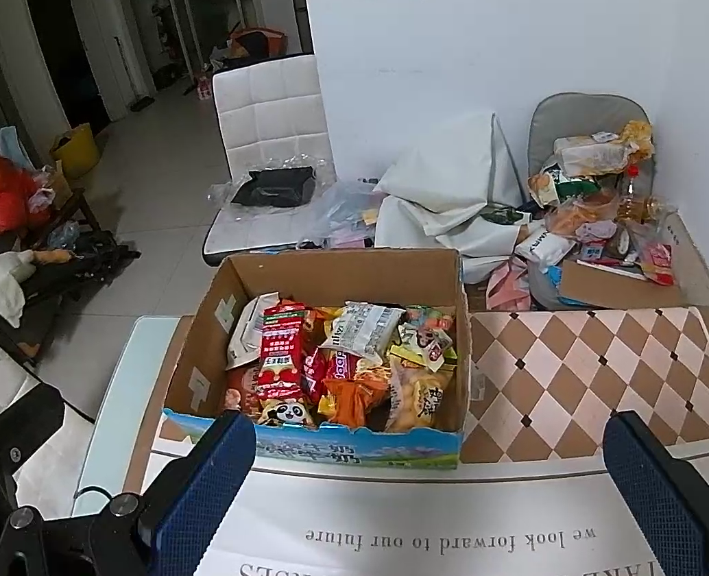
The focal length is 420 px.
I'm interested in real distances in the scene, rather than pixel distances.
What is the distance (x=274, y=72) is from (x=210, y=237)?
0.625 meters

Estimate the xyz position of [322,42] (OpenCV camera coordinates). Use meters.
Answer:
(-0.125, -0.735, 1.123)

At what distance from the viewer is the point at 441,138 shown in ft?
4.083

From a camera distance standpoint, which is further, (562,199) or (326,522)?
(562,199)

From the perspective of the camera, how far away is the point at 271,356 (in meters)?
0.565

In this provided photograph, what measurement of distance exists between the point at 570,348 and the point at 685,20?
100.8 centimetres

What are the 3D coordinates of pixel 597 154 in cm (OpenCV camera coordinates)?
(65.3, -37.7, 97.9)

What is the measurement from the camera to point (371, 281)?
0.622 metres

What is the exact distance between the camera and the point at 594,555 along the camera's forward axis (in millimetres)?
354

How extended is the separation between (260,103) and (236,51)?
313.6 cm

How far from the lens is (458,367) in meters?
0.522

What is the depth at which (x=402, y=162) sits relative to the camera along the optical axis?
4.204 ft

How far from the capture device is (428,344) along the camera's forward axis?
0.515 m

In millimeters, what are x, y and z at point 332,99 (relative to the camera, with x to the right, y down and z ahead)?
(-90, -601, 1265)

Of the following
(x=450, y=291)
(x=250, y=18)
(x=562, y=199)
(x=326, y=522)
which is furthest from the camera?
(x=250, y=18)

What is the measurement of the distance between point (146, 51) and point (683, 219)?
18.944 ft

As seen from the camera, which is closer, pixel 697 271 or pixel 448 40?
pixel 697 271

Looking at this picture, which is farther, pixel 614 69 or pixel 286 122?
pixel 286 122

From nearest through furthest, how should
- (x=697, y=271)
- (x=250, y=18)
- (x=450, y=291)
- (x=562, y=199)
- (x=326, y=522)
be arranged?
(x=326, y=522) → (x=450, y=291) → (x=697, y=271) → (x=562, y=199) → (x=250, y=18)

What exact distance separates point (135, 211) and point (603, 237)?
275.6cm

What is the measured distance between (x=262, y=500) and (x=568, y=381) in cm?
44.3

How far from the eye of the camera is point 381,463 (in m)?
0.480

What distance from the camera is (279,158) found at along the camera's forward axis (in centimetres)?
158.0
